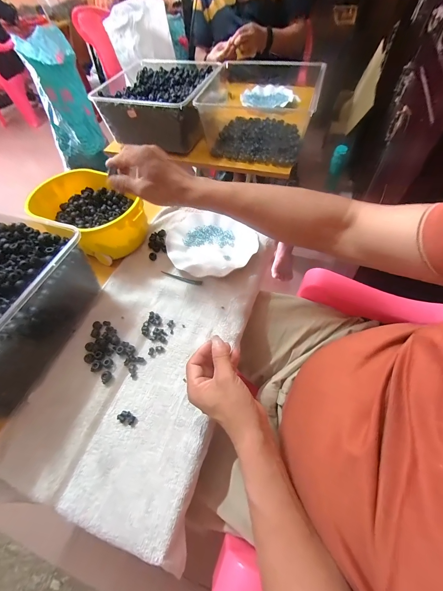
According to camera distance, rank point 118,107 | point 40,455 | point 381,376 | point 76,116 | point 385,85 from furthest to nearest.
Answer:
point 76,116 > point 385,85 > point 118,107 > point 40,455 > point 381,376

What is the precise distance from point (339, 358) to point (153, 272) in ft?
1.21

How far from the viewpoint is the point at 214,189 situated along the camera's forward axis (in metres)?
0.38

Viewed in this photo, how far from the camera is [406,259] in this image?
12.44 inches

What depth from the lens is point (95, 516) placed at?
0.30 metres

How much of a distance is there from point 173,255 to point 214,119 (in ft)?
2.05

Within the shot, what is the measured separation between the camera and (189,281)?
492 millimetres

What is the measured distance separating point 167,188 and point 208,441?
366 millimetres

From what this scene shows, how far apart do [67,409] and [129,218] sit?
33.4cm

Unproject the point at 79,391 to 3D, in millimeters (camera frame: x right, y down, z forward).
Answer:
(-223, 150, 389)

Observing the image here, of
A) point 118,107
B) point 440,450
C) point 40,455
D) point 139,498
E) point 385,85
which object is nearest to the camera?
point 440,450

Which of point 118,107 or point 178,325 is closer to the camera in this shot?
point 178,325

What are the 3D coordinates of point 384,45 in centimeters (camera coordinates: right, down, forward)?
(72.4, -110.9, 113.7)

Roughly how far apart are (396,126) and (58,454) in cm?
100.7

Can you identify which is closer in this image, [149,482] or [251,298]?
[149,482]

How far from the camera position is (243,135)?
850 millimetres

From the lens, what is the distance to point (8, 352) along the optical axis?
1.106ft

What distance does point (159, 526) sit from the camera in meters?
0.29

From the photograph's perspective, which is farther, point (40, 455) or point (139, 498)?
point (40, 455)

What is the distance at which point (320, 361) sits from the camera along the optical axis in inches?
14.15

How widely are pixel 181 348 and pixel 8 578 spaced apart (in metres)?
0.83

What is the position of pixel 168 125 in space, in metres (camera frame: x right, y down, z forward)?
(-0.147, -0.469, 0.697)

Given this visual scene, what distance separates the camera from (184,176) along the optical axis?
37.5 cm
